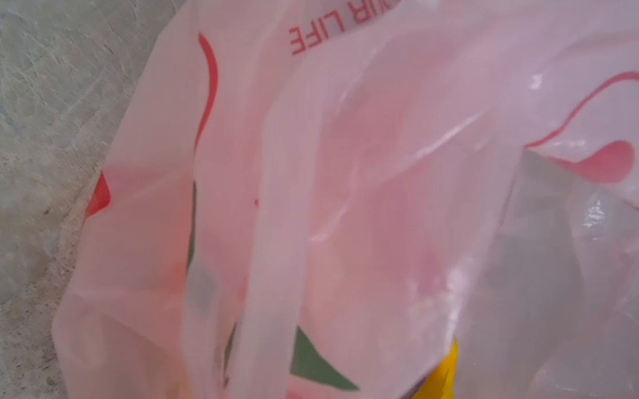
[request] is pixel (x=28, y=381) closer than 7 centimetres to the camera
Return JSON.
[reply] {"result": false}
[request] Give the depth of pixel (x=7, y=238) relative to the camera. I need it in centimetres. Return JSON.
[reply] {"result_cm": 10.9}
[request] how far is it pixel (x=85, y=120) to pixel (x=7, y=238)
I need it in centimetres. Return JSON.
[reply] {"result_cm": 4.9}
